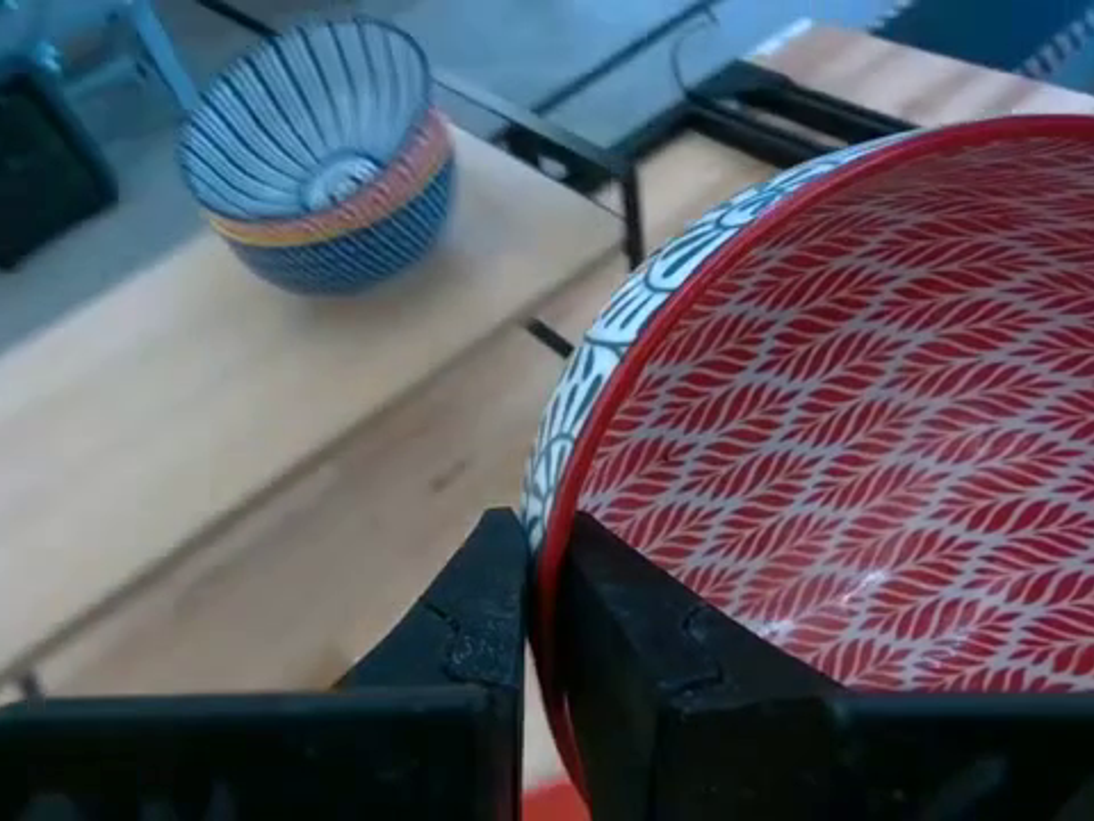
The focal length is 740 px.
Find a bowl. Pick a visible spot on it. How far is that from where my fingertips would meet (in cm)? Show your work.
Where the fingertips would meet: at (539, 547), depth ≈ 11.0 cm
Bowl: at (315, 156), depth ≈ 38.0 cm
Ahead = object depth - fingertip depth = 38.0 - 11.0 = 27.0 cm
Right of the fingertips ≈ -9.0 cm
Down from the fingertips ≈ -15.4 cm
Total distance = sqrt(ahead^2 + right^2 + down^2) = sqrt(27.0^2 + (-9.0)^2 + (-15.4)^2) = 32.4 cm
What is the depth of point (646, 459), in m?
0.129
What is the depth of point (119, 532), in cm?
32.2
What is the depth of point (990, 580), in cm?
13.9
